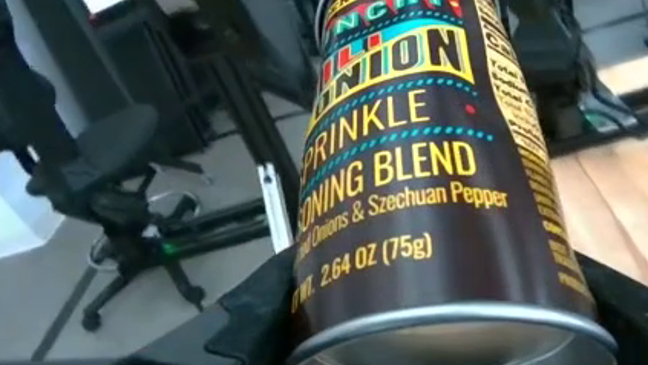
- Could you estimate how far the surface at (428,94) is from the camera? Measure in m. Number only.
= 0.084
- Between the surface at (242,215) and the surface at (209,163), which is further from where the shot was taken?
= surface at (209,163)
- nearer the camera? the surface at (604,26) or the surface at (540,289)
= surface at (540,289)
